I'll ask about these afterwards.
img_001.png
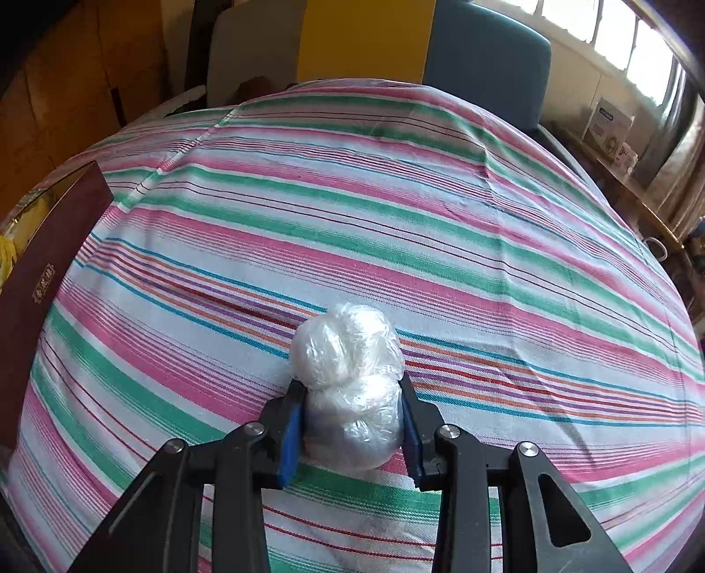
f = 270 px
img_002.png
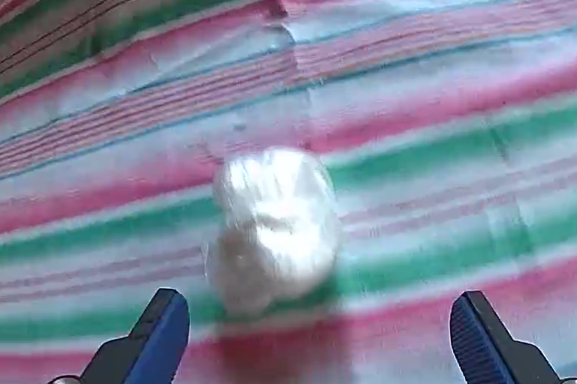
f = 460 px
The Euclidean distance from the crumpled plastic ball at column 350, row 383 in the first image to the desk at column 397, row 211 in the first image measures fourteen centimetres.
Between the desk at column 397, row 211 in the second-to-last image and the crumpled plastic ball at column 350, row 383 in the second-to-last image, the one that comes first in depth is the crumpled plastic ball.
